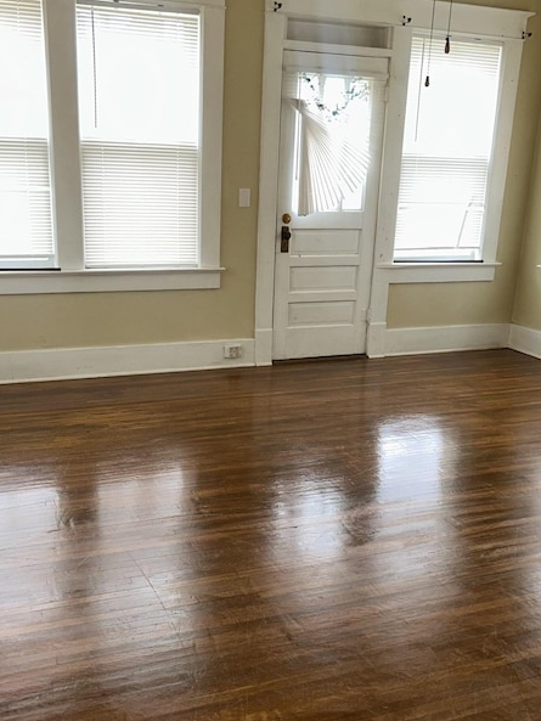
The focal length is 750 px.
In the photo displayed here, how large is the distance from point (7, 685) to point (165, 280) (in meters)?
3.43

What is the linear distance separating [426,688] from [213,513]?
52.6 inches

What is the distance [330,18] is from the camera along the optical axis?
17.4 ft

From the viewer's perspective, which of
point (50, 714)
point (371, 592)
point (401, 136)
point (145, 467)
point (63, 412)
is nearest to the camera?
point (50, 714)

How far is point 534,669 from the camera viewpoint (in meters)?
2.35

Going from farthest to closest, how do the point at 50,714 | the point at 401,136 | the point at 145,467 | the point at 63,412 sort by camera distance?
the point at 401,136, the point at 63,412, the point at 145,467, the point at 50,714

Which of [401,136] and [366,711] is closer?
[366,711]

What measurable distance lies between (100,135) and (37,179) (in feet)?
1.62

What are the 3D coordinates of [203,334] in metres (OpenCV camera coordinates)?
(-0.49, -0.18, 5.51)

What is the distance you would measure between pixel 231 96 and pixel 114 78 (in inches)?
30.9

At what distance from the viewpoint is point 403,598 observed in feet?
8.97

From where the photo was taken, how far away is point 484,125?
595 cm

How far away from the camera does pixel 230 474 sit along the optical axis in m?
3.74

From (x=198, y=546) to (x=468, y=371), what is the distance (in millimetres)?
3304

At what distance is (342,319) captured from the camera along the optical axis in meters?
5.94

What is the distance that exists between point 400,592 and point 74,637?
118 cm

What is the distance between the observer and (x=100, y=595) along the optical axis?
2682 millimetres

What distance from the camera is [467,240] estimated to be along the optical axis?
6.18m

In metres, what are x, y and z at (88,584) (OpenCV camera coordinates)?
(-0.67, 0.83, 2.75)

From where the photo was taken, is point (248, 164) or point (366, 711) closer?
point (366, 711)

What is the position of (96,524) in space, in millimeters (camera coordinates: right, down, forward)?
(-742, 701, 3191)

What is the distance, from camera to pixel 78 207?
195 inches

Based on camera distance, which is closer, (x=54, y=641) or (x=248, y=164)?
(x=54, y=641)
